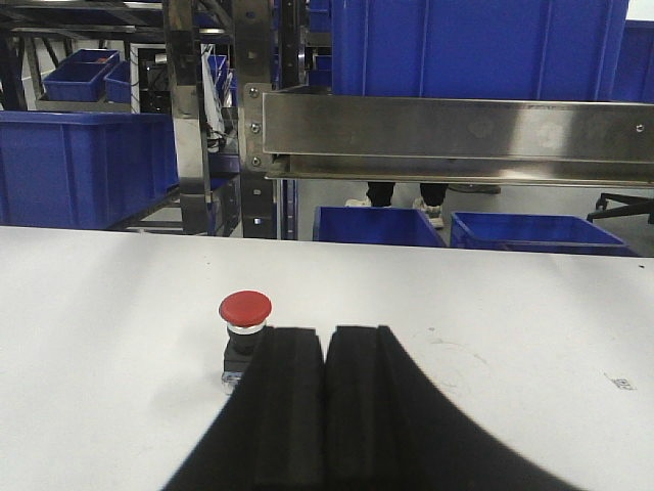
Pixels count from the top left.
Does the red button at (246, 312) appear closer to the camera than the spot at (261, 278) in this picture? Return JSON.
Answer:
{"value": true}
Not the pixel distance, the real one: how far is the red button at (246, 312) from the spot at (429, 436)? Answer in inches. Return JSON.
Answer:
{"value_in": 11.6}
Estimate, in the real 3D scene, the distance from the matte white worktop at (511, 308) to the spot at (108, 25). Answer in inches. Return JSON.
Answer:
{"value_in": 42.8}
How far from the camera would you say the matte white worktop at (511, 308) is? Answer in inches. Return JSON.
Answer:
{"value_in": 19.5}
